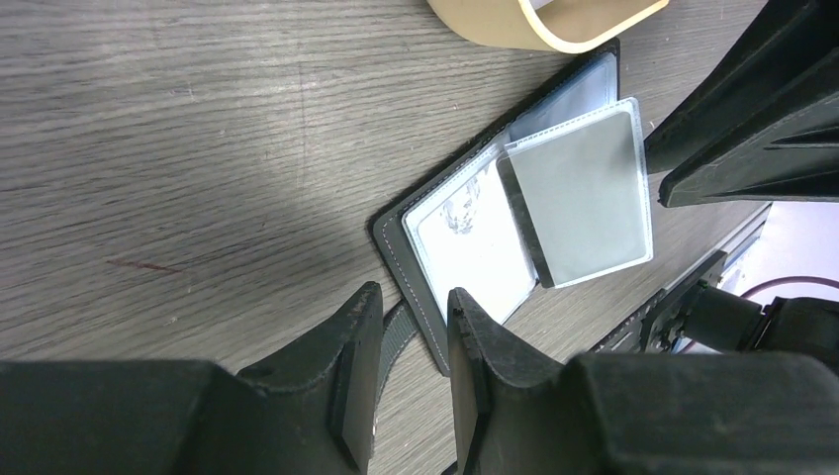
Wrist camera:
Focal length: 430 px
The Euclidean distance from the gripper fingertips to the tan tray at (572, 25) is 0.103 metres.
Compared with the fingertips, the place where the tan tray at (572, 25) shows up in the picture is higher.
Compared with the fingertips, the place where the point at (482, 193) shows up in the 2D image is higher.
